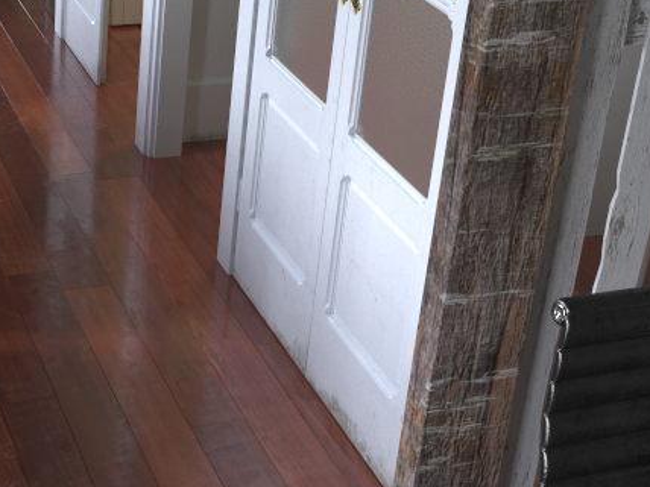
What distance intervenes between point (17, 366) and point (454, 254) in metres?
1.58

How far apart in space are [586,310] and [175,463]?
4.73ft

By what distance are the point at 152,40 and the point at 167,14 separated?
0.36 feet

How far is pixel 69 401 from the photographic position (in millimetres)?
3373

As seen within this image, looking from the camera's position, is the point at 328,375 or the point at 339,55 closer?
the point at 339,55

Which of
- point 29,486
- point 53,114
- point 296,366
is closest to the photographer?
point 29,486

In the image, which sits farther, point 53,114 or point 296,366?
point 53,114

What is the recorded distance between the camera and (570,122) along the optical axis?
231cm

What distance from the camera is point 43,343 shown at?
357 centimetres

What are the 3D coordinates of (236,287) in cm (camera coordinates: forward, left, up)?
(394, 26, -13)

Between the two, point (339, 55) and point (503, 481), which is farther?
point (339, 55)

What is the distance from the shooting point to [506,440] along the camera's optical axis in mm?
2617

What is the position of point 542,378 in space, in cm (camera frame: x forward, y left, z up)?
(258, -39, -24)

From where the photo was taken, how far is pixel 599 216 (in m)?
4.47

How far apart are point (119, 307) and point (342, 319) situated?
73cm

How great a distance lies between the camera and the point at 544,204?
2.32 m

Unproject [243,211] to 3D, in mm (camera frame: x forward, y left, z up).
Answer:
(3853, 231, 90)

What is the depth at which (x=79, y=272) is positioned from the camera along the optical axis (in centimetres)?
391

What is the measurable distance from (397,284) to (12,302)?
1.20m

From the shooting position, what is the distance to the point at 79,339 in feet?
11.9

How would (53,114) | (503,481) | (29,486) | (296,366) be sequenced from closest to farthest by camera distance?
(503,481) < (29,486) < (296,366) < (53,114)

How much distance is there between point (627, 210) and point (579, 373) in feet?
1.59

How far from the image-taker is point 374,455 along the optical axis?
328 cm
